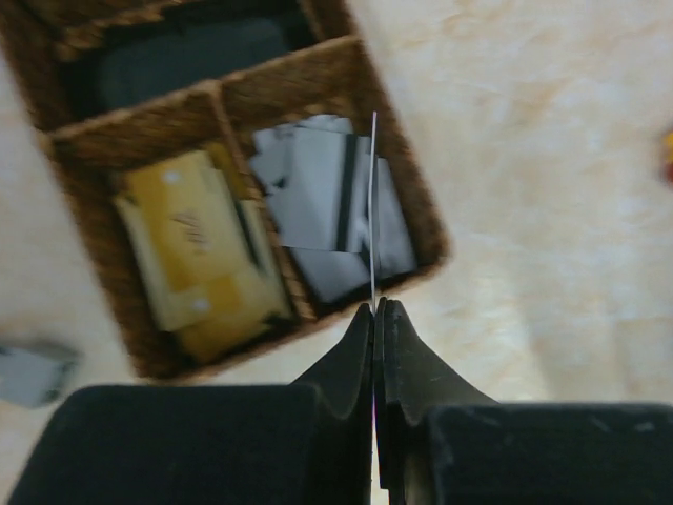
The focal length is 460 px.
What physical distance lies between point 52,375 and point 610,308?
1.309 feet

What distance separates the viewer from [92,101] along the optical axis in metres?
0.335

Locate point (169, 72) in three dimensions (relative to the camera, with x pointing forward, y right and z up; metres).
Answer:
(0.339, -0.119, 0.130)

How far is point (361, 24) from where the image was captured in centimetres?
35.4

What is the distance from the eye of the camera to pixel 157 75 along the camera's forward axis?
0.339 metres

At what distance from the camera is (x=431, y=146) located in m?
0.348

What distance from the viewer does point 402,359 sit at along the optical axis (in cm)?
9.8

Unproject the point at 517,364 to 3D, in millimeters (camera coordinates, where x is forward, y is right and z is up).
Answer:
(337, 140, -86)

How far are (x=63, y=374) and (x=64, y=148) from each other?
14.8cm

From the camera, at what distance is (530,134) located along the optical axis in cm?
35.2

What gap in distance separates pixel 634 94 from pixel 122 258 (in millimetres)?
412

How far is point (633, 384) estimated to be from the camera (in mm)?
339

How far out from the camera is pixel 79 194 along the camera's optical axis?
0.272 m

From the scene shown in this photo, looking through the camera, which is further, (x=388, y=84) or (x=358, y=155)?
(x=388, y=84)

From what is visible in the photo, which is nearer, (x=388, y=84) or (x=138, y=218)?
(x=138, y=218)

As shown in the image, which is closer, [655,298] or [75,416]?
[75,416]

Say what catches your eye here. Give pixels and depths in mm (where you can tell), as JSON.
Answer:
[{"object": "woven wicker basket", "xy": [293, 76], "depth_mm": 290}, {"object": "thin card", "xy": [372, 210]}]

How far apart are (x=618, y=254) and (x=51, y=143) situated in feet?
1.304
